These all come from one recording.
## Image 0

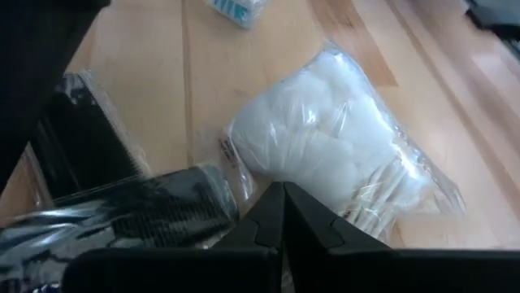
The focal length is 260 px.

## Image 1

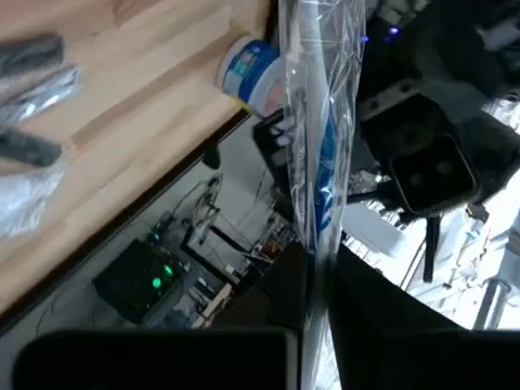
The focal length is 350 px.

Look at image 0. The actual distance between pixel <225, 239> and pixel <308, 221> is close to two centimetres.
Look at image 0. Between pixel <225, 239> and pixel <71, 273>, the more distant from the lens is pixel <225, 239>.
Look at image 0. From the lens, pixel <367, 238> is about six centimetres away.
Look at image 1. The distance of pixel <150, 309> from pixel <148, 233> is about sixty-six centimetres.
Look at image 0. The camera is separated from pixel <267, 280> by four centimetres.
